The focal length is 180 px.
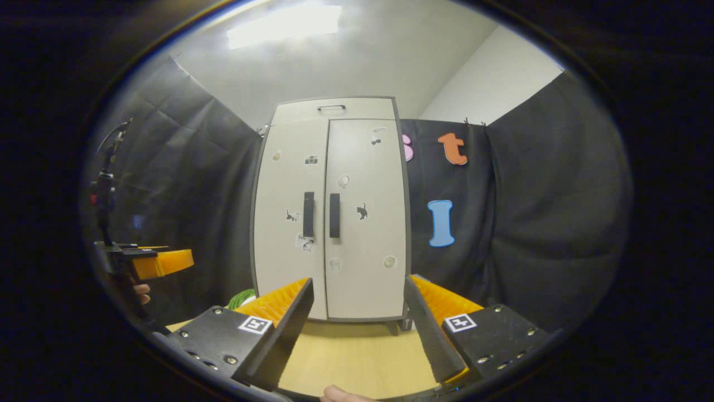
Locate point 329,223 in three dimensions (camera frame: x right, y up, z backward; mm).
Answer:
(-87, -61, -533)

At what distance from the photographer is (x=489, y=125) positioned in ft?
3.27

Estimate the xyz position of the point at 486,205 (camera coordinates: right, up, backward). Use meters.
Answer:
(0.859, 0.001, -0.977)

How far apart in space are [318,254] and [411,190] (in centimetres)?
77.6

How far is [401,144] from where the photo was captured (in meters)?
0.60

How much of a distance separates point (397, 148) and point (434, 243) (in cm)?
73.1

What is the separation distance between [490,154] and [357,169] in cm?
111.0

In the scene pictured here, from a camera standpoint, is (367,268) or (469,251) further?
(469,251)

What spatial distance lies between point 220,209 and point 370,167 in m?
1.07

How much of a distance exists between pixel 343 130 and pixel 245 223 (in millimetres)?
1037

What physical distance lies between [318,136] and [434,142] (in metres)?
0.88

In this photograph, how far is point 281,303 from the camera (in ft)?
0.32

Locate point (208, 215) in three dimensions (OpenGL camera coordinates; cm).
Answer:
(-94.0, -7.0, -83.3)

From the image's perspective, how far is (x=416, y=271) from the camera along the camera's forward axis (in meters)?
1.00

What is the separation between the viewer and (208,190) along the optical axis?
82.6 cm

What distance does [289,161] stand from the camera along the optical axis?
584 millimetres

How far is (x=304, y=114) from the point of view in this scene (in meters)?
0.67

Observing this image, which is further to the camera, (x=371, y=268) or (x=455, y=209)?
(x=455, y=209)

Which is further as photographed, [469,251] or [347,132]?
[469,251]

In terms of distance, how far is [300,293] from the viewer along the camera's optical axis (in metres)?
0.12

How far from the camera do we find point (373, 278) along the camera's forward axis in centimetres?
50.9
